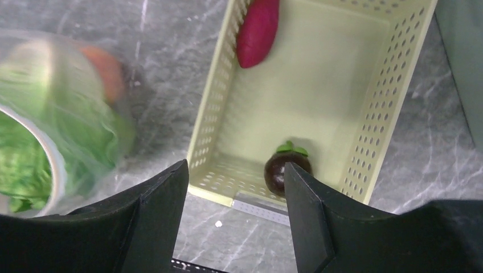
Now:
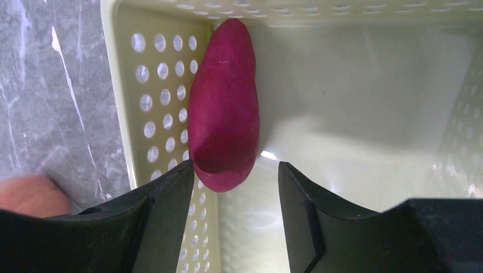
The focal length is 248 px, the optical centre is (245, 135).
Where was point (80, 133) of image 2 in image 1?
[136, 32]
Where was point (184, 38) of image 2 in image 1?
out of view
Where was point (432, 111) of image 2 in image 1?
[347, 51]
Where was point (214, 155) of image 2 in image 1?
[258, 32]
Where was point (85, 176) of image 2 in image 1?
[123, 65]
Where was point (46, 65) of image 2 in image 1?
out of view
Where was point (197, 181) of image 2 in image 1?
[231, 60]
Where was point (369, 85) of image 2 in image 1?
[324, 34]
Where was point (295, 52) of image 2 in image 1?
[295, 12]
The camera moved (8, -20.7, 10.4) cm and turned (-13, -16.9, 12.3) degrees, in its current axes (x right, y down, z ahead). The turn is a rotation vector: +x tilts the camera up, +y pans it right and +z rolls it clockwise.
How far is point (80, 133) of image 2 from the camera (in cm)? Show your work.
In image 1: (136, 32)
Lens distortion: small
With the camera's turn undone = (136, 32) rotated by (13, 16.9, -12.3) degrees = (183, -8)
Shift in y = -8 - 133 = -141 px
Pixels from centre = -8 - 135 = -143 px
Depth = (focal length · move down - pixels from centre · move ahead) / shift = (248 · (-20.7) - (-143) · 10.4) / (-141) = (-5133.6 - (-1487.2)) / (-141) = -3646.4 / (-141) = 25.9 cm
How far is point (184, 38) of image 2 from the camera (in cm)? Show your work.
In image 1: out of view, so can't triangulate
Depth by eye ≈ 14.7 cm
